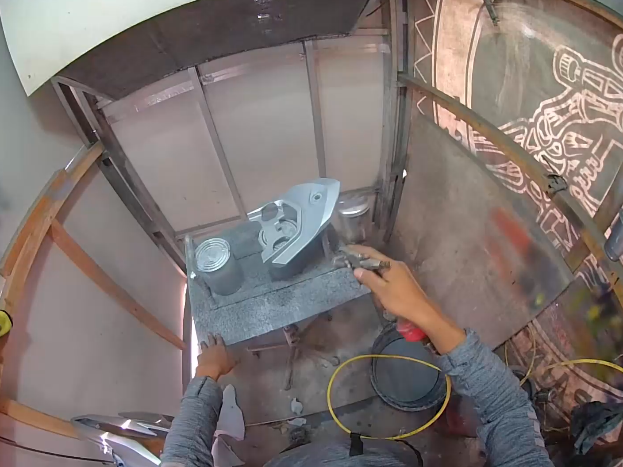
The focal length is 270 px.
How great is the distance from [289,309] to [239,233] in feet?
1.042

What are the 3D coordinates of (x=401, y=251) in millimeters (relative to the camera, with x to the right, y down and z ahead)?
(549, 103, 1588)

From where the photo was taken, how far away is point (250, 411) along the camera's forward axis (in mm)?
1159

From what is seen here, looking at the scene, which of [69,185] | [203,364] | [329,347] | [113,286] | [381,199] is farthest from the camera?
[381,199]

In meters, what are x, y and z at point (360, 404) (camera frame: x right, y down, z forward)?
(0.273, 0.885, 1.200)

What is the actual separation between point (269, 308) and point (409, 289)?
447 mm

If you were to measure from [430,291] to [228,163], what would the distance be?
1266mm

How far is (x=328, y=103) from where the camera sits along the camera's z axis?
1.200m

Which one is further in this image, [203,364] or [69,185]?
[69,185]

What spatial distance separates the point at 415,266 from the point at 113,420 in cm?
161.0

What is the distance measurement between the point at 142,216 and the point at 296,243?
1.100 meters

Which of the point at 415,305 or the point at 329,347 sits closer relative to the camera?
the point at 415,305

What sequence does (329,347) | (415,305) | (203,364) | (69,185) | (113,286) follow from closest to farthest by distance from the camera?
(415,305) < (203,364) < (69,185) < (113,286) < (329,347)

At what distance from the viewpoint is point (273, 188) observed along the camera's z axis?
1.450m

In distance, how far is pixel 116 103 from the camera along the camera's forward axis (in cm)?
87.6

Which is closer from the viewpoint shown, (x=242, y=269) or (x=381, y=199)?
(x=242, y=269)

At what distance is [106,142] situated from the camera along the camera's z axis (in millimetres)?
965

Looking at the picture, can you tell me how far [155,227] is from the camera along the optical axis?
1.352 metres

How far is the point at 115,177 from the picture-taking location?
3.593ft

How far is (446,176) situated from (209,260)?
998mm

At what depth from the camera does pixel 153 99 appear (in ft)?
3.083

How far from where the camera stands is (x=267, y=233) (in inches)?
27.46

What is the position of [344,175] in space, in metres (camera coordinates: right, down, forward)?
(0.186, -0.325, 1.511)
